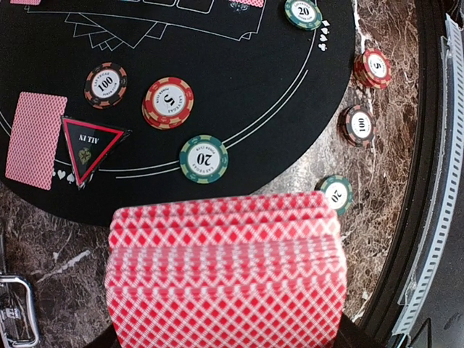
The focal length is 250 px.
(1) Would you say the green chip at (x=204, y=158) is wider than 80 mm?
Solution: no
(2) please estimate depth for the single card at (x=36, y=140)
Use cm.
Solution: 18.8 cm
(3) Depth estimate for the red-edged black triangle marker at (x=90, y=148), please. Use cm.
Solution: 18.7 cm
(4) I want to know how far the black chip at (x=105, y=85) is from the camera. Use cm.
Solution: 18.9 cm
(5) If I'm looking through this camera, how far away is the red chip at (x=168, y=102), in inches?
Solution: 7.6 in
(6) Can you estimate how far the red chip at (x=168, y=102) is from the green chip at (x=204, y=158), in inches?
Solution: 2.2 in
